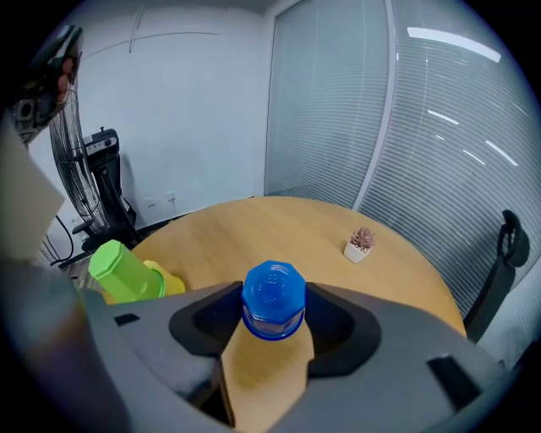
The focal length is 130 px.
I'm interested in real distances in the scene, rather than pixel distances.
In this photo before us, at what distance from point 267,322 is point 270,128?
57.52 inches

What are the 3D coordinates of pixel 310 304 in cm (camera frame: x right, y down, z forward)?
(2.8, 6.2, 8.0)

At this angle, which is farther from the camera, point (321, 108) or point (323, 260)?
point (321, 108)

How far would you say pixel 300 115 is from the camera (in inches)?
32.22

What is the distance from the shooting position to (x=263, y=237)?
33.0 centimetres

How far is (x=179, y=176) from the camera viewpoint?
1.19 m

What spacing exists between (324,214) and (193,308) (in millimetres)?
462

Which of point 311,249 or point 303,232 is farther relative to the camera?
point 303,232

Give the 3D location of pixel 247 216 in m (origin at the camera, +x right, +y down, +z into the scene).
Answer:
(-0.077, -0.006, 0.396)

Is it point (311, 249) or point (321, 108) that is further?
point (321, 108)

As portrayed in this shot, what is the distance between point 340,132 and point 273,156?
75.0 cm

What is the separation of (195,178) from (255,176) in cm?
72.2

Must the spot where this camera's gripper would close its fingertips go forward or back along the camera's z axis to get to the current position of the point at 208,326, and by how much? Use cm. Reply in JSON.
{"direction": "back", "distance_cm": 5.3}

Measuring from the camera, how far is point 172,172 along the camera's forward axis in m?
1.12

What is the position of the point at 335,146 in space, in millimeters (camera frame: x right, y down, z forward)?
(405, -462, 703)

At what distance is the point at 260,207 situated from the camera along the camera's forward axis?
0.45 meters

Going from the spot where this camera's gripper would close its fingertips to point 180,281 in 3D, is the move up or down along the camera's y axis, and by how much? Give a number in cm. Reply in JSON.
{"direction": "down", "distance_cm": 6.8}

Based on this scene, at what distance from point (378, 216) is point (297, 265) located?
2.188 ft

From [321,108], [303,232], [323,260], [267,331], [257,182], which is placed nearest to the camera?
[267,331]

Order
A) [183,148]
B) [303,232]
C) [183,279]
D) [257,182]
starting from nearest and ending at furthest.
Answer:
[183,279] < [303,232] < [183,148] < [257,182]

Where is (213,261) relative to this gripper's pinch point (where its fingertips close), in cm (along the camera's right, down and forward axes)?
(-12.0, 4.0, 15.0)

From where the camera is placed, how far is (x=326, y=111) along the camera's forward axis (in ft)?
2.12

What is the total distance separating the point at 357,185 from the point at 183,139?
61.37 inches

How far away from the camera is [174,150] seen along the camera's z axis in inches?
40.25

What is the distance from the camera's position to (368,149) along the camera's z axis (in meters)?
0.55

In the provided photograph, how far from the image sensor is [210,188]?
1.44 meters

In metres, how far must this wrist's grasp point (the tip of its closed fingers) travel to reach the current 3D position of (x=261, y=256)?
0.18
